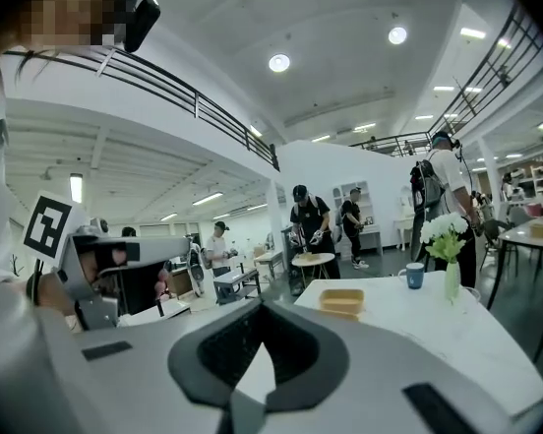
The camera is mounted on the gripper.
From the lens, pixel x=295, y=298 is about 2.0 m away.
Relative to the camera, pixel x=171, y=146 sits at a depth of 1.7 m.
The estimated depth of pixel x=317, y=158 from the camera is 4.1 m.
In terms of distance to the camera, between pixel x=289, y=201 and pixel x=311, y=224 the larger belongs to pixel x=289, y=201.
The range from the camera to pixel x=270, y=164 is 4.0 m.
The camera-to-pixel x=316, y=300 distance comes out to 0.6 m.
